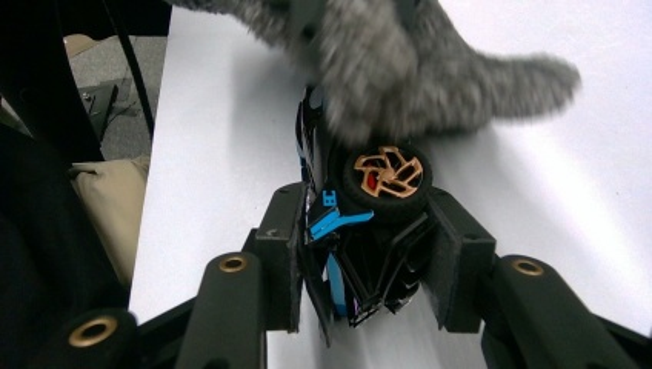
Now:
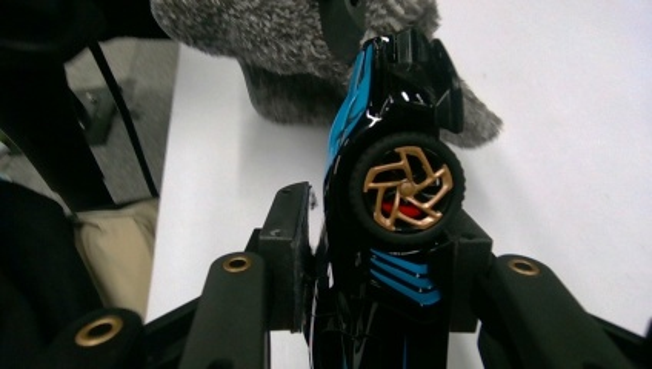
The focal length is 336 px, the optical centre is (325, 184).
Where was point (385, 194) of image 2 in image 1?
moved
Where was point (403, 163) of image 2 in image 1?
moved
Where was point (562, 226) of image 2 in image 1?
[575, 115]
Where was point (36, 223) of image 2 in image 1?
[29, 160]
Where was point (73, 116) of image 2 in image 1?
[67, 73]
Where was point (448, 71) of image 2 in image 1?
moved
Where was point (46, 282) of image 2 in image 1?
[40, 211]
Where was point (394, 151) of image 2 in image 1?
moved
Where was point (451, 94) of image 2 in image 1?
moved
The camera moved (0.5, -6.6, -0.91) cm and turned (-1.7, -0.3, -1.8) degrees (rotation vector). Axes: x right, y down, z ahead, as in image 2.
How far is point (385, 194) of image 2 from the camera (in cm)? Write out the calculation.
In image 1: it moved, so can't triangulate
Estimated depth: about 7.1 cm
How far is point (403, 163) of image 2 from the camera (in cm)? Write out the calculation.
In image 1: it moved, so can't triangulate
Estimated depth: about 6.8 cm
